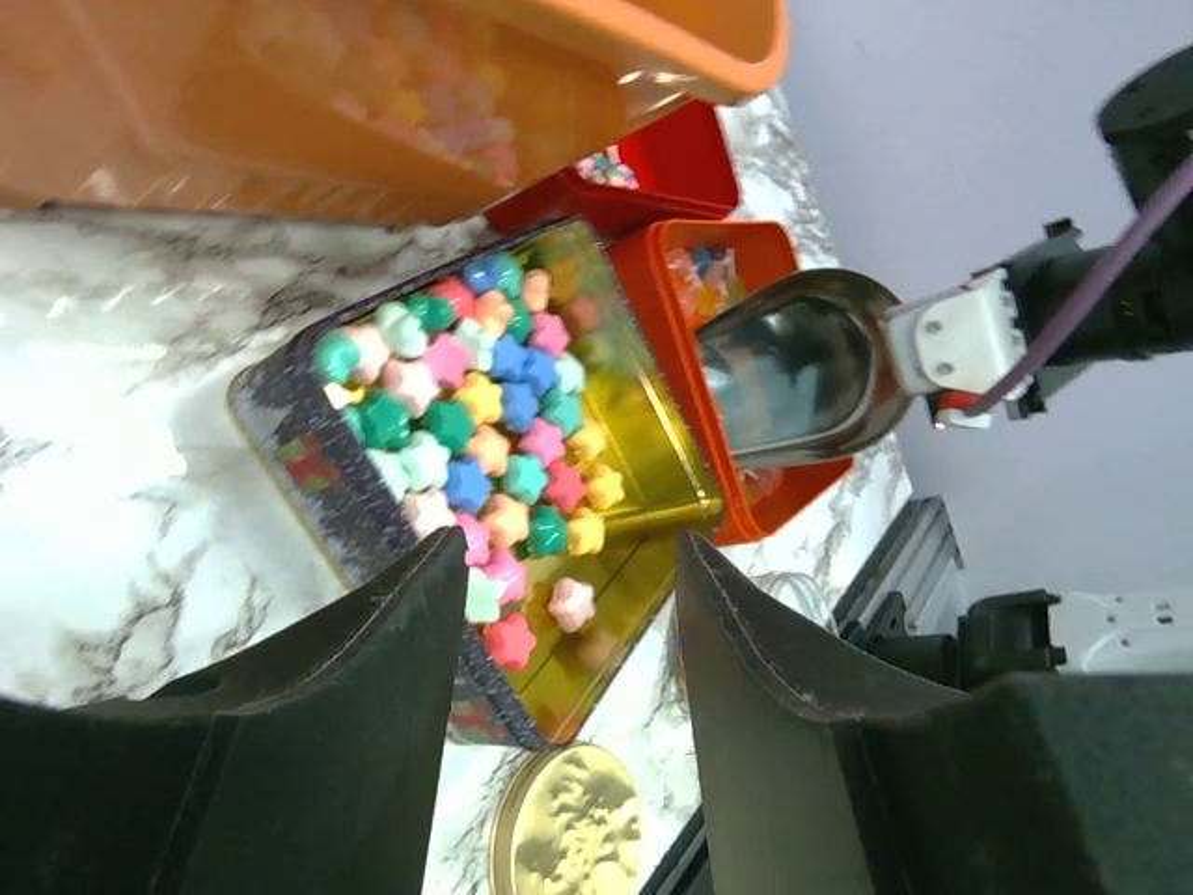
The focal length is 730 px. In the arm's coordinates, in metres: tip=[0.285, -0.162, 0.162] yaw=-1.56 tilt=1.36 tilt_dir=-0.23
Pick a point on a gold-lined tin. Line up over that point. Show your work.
Gold-lined tin: at (569, 812)
Spot straight below the gripper: (253, 625)
Gap right in the picture ~ 0.145 m
Gap up in the picture ~ -0.064 m
Picture right, in the arm's axes = (cos(yaw), sin(yaw)) = (cos(-1.56), sin(-1.56)) = (0.011, -1.000)
Picture up, in the arm's axes = (-sin(yaw), cos(yaw)) = (1.000, 0.011)
Move = gap right * picture right + gap up * picture up = 0.145 * (0.011, -1.000) + (-0.064) * (1.000, 0.011) = (-0.062, -0.146) m
New position = tip + move = (0.285, -0.162) + (-0.062, -0.146) = (0.223, -0.308) m
Distance to move = sqrt((-0.062)**2 + (-0.146)**2) = 0.159 m
Lined up to begin with (within 0.02 m)? 0.159 >= 0.02, so no
